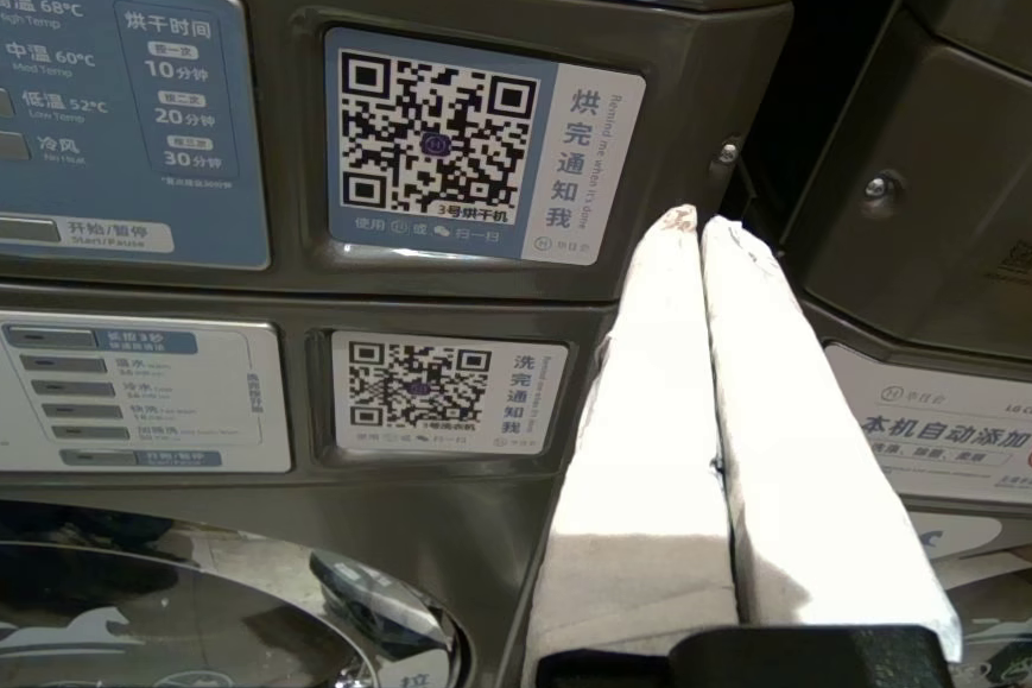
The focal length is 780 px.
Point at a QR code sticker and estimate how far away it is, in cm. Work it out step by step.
Position in the image: (439, 119)
Edge pixels: (339, 126), (528, 151)
Span in pixels = sqrt((528 - 339)^2 + (151 - 126)^2) = 191 px
Real span ≈ 6.1 cm
Distance from the camera = focal length * real span / span in pixels = 780 * 6.1 / 191 = 24.9 cm
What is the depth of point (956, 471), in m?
0.438
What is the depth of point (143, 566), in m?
0.454
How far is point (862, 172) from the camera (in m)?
0.321
